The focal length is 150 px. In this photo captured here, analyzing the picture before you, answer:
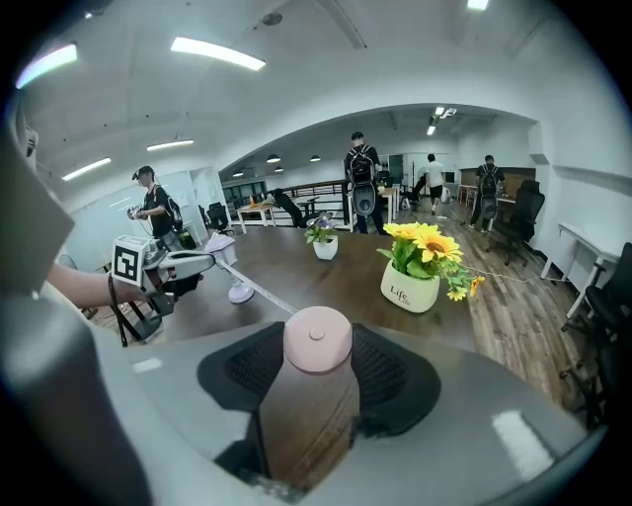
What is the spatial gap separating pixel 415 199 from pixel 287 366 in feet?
15.631

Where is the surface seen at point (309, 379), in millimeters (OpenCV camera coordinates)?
(-14, 202, 187)

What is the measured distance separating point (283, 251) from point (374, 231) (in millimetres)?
2367

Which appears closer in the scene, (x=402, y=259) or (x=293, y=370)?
(x=293, y=370)

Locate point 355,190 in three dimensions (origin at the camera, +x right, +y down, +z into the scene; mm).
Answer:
(523, -828, 1966)

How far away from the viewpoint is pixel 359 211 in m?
2.032

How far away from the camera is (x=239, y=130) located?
2988 mm

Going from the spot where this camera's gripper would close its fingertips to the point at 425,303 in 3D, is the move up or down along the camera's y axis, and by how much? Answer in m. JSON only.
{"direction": "down", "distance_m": 0.055}

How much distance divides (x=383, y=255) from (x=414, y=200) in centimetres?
435.0

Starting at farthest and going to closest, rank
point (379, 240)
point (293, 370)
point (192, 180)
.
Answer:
point (192, 180)
point (379, 240)
point (293, 370)

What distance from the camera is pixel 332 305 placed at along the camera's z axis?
1.055 ft

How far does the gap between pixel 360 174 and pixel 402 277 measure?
6.399ft

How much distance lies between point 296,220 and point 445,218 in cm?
337.8

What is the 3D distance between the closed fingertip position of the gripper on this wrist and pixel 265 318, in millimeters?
252

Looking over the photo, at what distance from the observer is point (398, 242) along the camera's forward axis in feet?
0.922

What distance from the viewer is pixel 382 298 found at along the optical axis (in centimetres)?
31.5

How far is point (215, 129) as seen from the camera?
10.598 feet

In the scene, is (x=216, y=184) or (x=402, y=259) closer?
(x=402, y=259)

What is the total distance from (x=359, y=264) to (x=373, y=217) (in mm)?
1872

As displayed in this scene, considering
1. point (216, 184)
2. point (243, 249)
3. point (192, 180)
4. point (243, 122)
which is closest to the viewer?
point (243, 249)

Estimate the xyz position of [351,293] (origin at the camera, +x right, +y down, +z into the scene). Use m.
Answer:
(0.079, 0.108, 0.352)

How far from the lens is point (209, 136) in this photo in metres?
3.312

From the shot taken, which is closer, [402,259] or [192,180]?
[402,259]

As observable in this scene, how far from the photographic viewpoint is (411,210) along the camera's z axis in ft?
12.092

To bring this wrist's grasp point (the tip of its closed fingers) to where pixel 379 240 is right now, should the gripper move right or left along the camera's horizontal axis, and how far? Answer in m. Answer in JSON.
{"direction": "right", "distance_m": 0.265}

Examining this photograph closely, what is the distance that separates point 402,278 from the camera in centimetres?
26.5

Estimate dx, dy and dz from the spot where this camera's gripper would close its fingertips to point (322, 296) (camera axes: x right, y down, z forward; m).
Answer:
(0.016, 0.064, 0.247)
